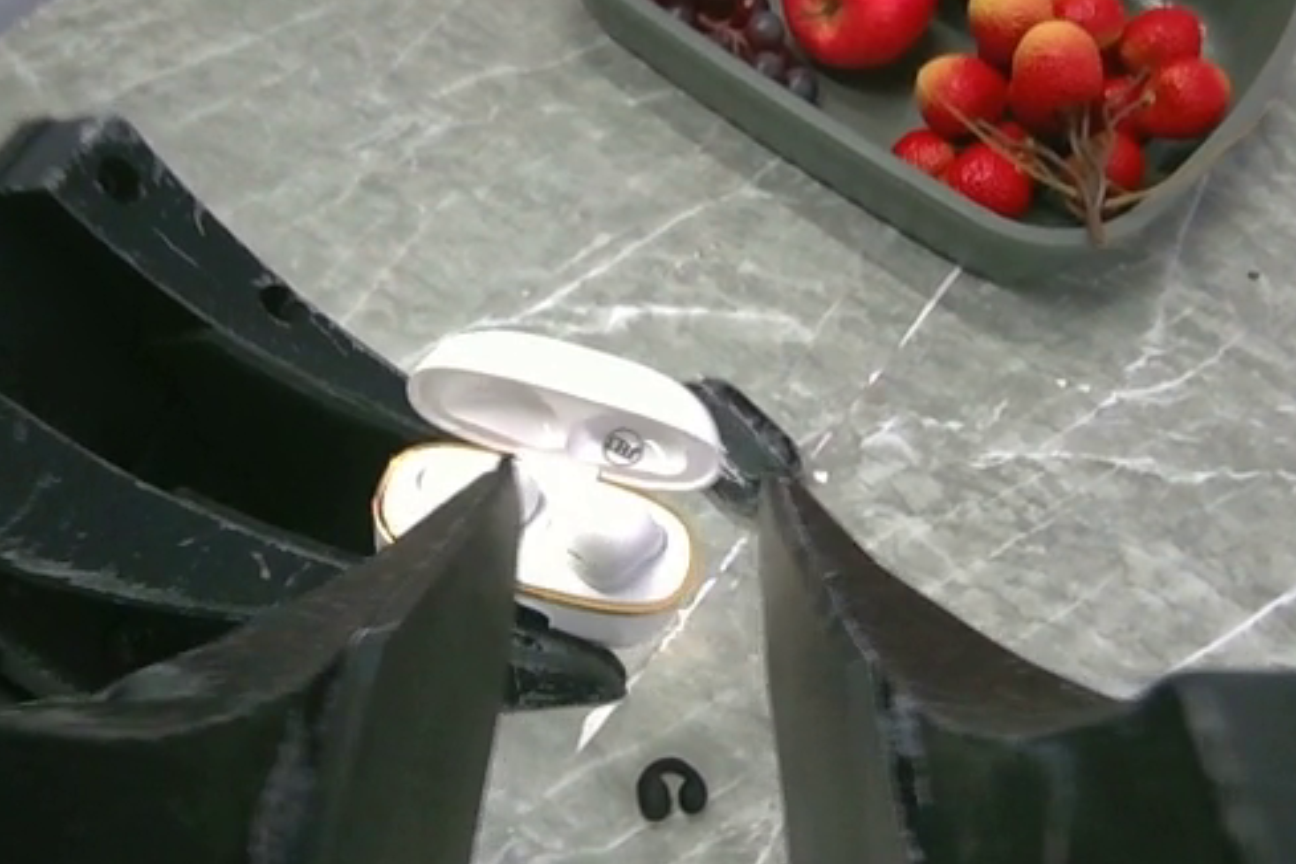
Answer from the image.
### At what distance from the camera does the lid at pixel (x=526, y=396) appear?
a: 17.4 cm
b: 24.6 cm
a

